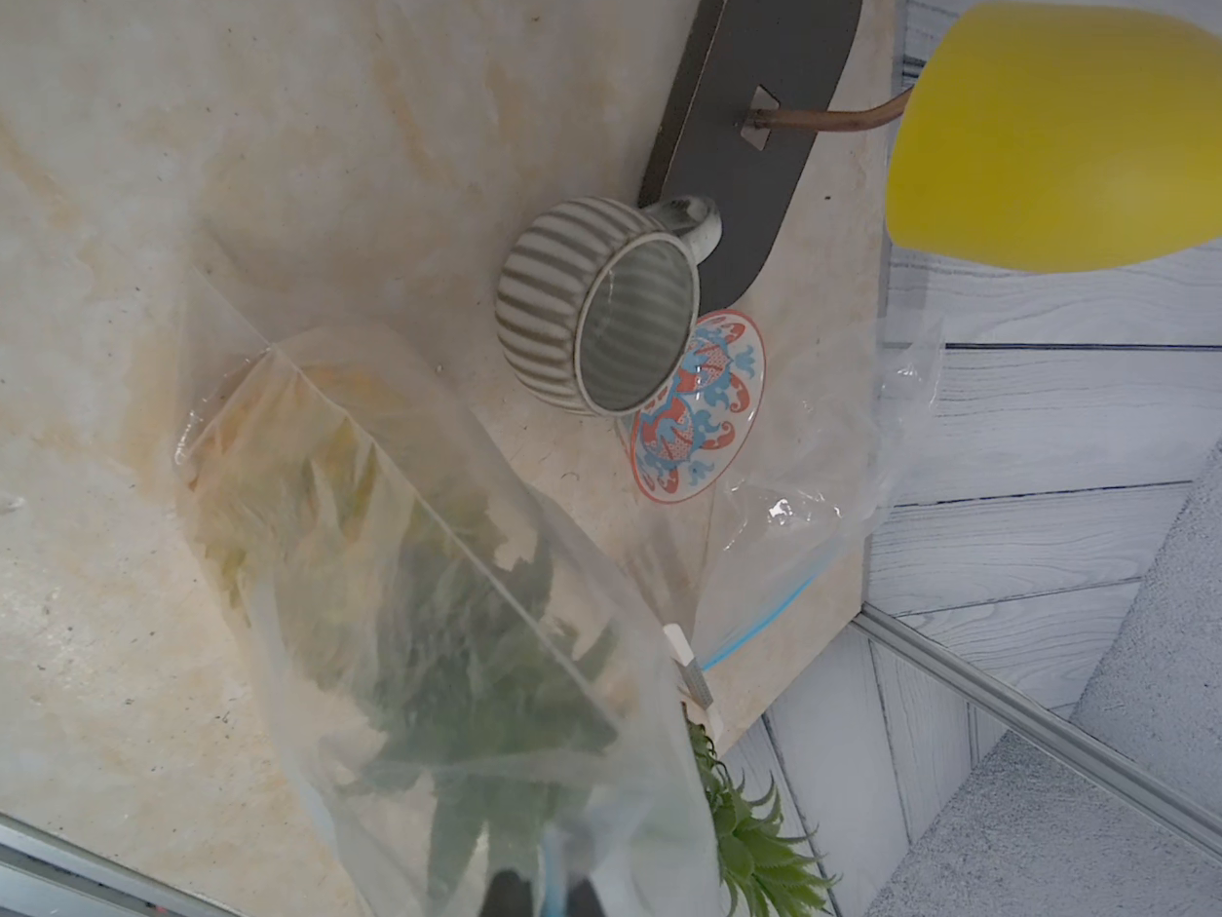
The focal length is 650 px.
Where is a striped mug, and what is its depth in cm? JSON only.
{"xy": [619, 360], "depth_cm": 35.3}
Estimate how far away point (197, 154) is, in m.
0.255
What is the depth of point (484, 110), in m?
0.313
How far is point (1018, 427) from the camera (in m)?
0.602
